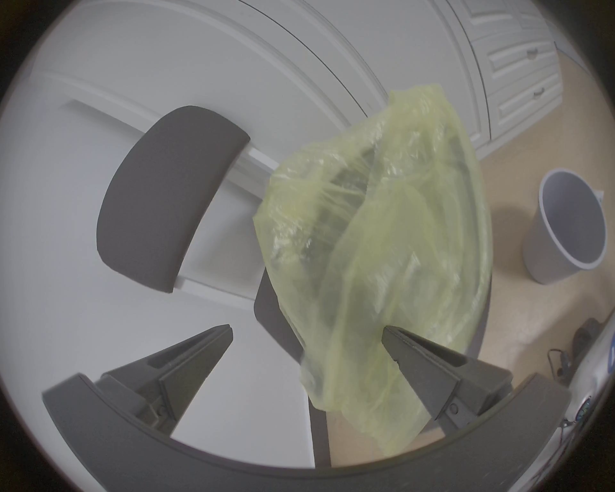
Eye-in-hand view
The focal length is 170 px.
point (255, 372) distance to camera:
17 inches
farthest of point (241, 320) and point (176, 145):
point (241, 320)
farther item, point (209, 230) vs point (339, 101):
point (209, 230)
line length point (225, 271) to point (241, 320):
7 inches
lens-to-point (222, 230) distance:
23 inches
